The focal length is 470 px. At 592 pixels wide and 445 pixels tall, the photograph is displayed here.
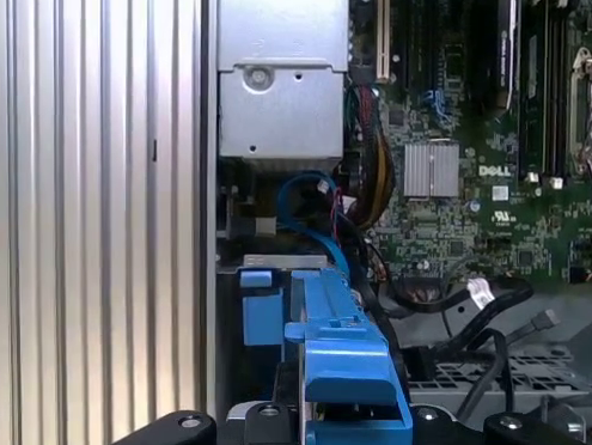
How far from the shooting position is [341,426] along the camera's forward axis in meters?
0.100

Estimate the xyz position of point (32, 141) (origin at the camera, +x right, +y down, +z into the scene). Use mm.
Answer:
(-225, -69, 403)

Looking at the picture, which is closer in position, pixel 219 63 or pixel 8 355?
pixel 219 63

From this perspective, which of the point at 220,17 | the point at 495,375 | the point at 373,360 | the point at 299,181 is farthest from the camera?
the point at 299,181

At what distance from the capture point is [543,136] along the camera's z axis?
1.170 ft

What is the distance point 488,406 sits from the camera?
308mm

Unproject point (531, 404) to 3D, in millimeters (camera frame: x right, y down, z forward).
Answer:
(154, 119, 304)

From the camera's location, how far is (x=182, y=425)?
0.103m

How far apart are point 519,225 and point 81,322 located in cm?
38.1

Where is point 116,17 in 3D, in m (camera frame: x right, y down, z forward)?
(-0.153, -0.175, 0.405)

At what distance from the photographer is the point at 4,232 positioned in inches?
15.92

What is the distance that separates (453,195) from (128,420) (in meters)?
0.339

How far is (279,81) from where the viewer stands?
0.790ft

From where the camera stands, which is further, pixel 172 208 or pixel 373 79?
pixel 172 208

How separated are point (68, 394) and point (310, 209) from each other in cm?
27.6

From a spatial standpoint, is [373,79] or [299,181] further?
[373,79]

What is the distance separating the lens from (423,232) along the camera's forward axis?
0.386 m

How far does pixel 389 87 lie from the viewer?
38.4cm

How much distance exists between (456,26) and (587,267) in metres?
0.225

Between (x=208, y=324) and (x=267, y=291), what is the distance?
0.036m

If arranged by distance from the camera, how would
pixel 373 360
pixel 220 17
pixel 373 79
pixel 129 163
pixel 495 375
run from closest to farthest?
1. pixel 373 360
2. pixel 495 375
3. pixel 220 17
4. pixel 373 79
5. pixel 129 163

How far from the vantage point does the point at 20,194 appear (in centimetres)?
40.4

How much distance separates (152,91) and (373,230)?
0.222 metres
